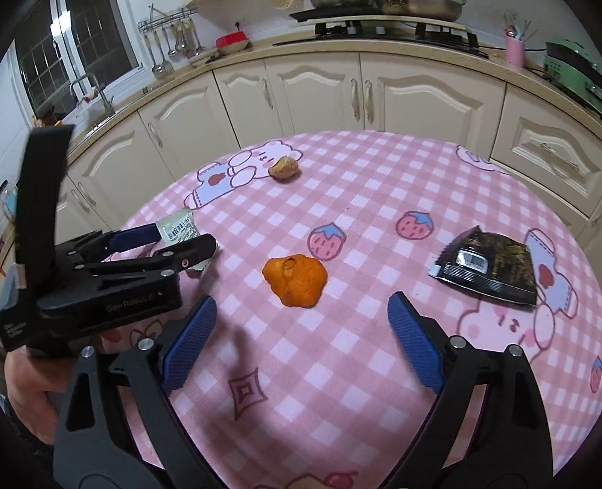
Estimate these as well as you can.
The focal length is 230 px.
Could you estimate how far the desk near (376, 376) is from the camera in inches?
Around 3.9 inches.
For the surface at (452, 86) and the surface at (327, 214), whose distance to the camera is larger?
The surface at (452, 86).
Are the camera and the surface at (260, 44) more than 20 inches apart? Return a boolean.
True
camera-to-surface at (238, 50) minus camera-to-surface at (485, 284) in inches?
Around 44.0 inches.
